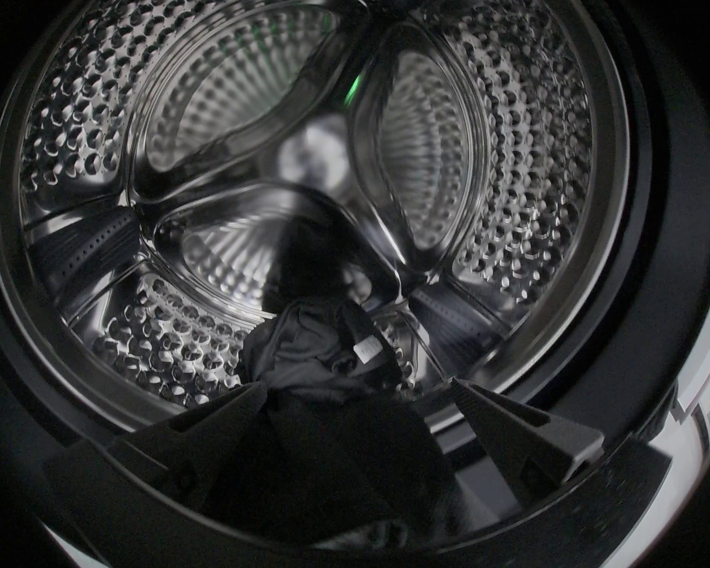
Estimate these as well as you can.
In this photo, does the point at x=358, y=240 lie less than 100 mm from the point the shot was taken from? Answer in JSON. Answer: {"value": false}
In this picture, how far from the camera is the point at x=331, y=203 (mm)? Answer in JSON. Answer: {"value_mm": 223}
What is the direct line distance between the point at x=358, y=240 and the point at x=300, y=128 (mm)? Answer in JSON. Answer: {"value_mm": 151}
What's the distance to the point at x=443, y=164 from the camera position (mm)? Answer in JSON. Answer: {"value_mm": 257}
